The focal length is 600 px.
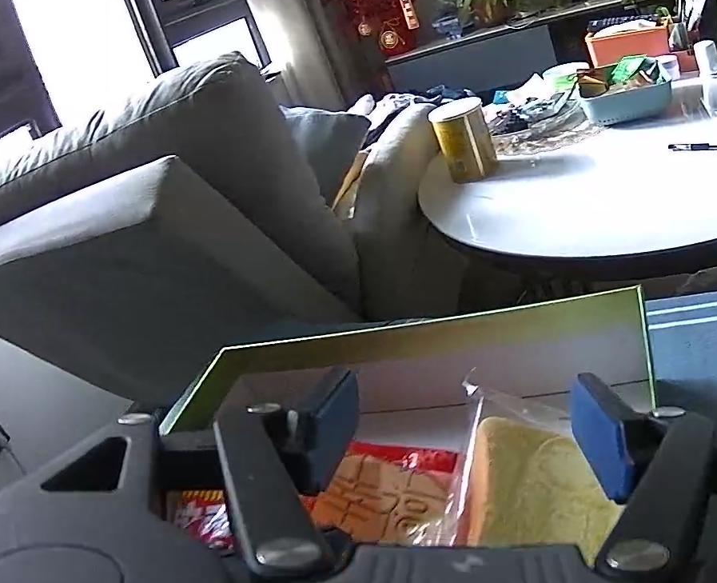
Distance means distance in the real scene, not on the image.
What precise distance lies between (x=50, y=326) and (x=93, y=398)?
0.658 m

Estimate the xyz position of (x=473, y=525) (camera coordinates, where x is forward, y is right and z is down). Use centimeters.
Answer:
(22.6, 4.3, 9.6)

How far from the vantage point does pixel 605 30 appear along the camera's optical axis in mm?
1029

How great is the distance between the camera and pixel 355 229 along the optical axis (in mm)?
824

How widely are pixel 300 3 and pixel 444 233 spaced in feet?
5.651

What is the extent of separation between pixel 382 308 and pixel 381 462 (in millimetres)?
578

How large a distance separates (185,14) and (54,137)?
1.480 metres

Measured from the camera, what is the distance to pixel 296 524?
68mm

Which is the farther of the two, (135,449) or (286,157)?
(286,157)

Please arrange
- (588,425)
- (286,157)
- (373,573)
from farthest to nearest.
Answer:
(286,157)
(588,425)
(373,573)

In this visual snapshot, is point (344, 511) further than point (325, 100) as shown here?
No

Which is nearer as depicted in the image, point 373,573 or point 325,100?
point 373,573

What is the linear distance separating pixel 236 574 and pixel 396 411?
0.326m

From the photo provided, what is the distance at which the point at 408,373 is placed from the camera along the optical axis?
0.361m

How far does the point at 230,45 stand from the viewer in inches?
86.01

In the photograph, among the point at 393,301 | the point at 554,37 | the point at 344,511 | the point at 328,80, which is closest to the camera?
the point at 344,511

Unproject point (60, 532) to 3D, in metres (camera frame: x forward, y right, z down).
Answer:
(0.061, -0.037, 0.029)

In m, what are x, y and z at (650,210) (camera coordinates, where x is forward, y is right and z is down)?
(0.638, 0.342, -0.093)

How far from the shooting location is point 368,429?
1.244ft

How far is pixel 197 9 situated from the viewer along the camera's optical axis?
76.86 inches

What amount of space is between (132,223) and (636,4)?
79.82 inches

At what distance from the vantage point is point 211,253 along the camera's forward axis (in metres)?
0.568

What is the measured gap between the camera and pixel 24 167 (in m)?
0.659
